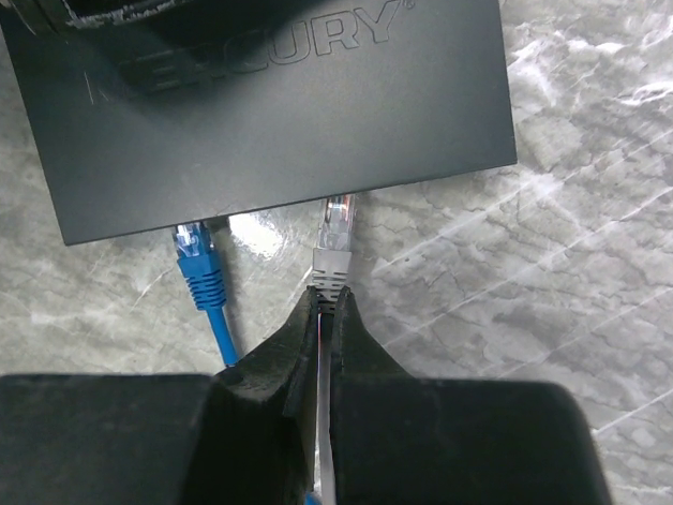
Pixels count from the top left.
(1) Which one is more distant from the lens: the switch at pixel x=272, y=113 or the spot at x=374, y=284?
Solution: spot at x=374, y=284
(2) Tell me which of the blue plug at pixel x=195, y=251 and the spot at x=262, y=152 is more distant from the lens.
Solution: blue plug at pixel x=195, y=251
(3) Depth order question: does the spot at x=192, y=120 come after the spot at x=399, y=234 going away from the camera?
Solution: no
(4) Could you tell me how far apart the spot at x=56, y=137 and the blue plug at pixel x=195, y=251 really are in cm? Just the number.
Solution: 5.8
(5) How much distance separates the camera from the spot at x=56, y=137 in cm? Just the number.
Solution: 13.8
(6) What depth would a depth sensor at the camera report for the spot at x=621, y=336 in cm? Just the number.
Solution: 16.4
